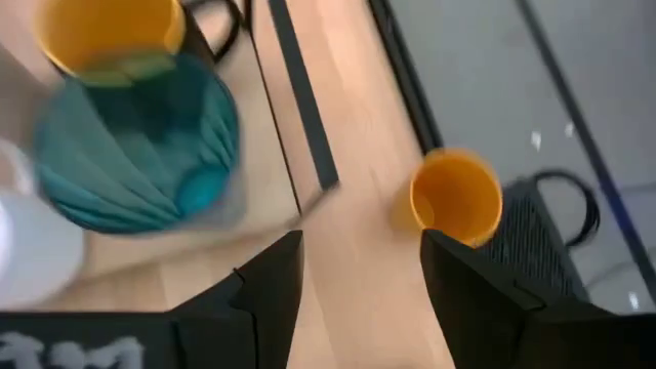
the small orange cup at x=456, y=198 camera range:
13 in
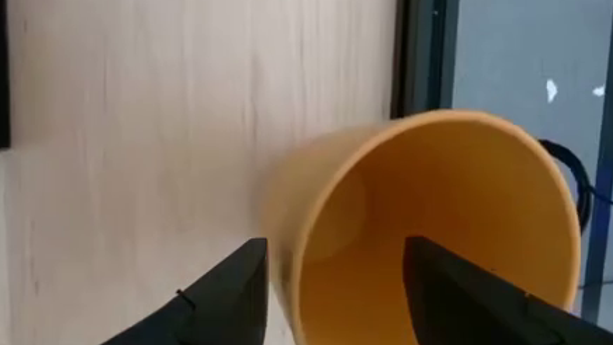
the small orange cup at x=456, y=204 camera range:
6 in
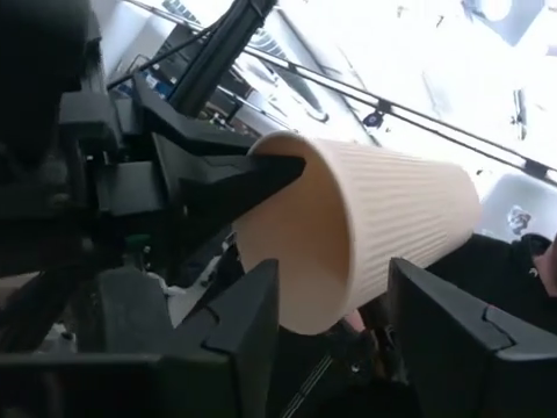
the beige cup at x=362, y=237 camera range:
5 in
